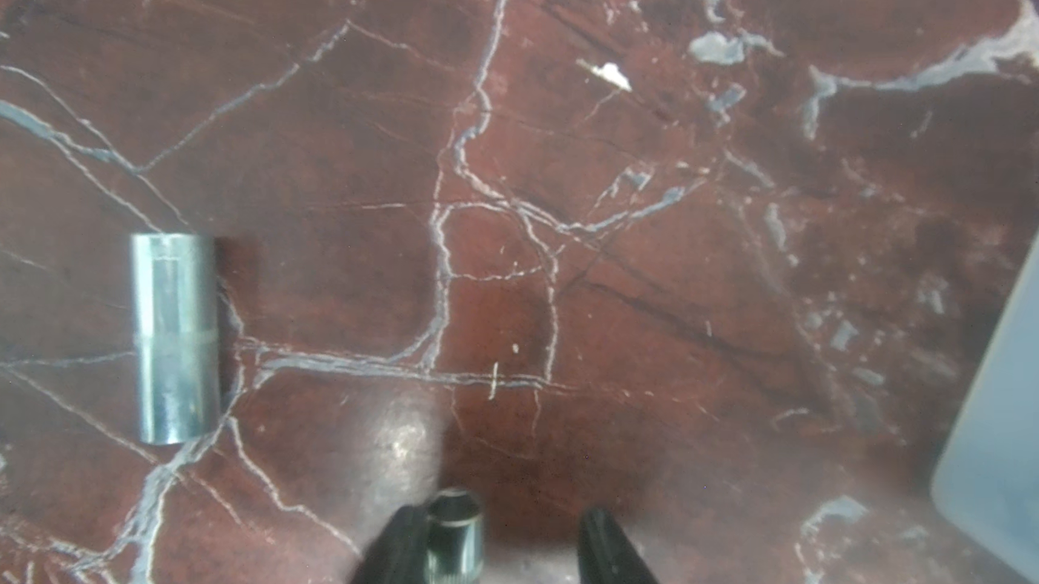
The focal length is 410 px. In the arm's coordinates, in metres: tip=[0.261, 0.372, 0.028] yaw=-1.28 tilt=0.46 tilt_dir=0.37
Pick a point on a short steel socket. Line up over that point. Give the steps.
Short steel socket: pixel (453, 565)
Going straight down, the gripper lands at: (504, 493)
Error right in the picture: about -0.013 m
Error up in the picture: about -0.015 m
Picture right, in the arm's axes = (cos(yaw), sin(yaw)) = (cos(-1.28), sin(-1.28)) = (0.287, -0.958)
Picture up, in the arm's axes = (-sin(yaw), cos(yaw)) = (0.958, 0.287)
Move = error right * picture right + error up * picture up = -0.013 * (0.287, -0.958) + (-0.015) * (0.958, 0.287) = (-0.018, 0.008) m
New position = tip + move = (0.261, 0.372) + (-0.018, 0.008) = (0.243, 0.380) m
Distance to move = sqrt((-0.018)^2 + 0.008^2) = 0.01970 m
Lined up before the move (within 0.02 m)? 0.01970 < 0.02, so yes
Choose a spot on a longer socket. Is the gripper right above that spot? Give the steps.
Longer socket: pixel (174, 338)
Going straight down, the gripper lands at: (504, 493)
Error right in the picture: about -0.080 m
Error up in the picture: about 0.040 m
Picture right, in the arm's axes = (cos(yaw), sin(yaw)) = (cos(-1.28), sin(-1.28)) = (0.287, -0.958)
Picture up, in the arm's axes = (-sin(yaw), cos(yaw)) = (0.958, 0.287)
Move = error right * picture right + error up * picture up = -0.080 * (0.287, -0.958) + 0.040 * (0.958, 0.287) = (0.015, 0.088) m
New position = tip + move = (0.261, 0.372) + (0.015, 0.088) = (0.276, 0.460) m
Distance to move = sqrt(0.015^2 + 0.088^2) = 0.089 m
Lined up (within 0.02 m)? 0.089 >= 0.02, so no
